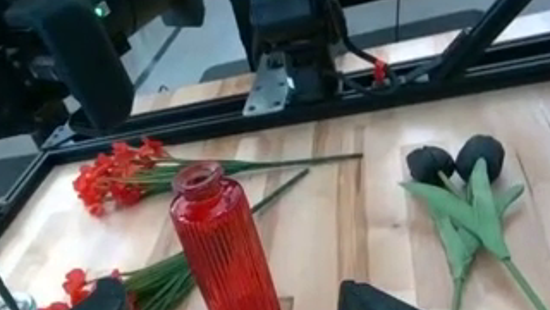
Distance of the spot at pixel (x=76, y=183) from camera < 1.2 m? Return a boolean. True
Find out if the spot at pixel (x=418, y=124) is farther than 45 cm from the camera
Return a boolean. True
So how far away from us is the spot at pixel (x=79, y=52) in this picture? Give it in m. 0.220
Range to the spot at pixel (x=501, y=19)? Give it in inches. 23.2
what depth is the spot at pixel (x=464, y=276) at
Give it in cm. 40.7
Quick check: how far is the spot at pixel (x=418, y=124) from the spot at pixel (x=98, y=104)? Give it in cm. 43.5
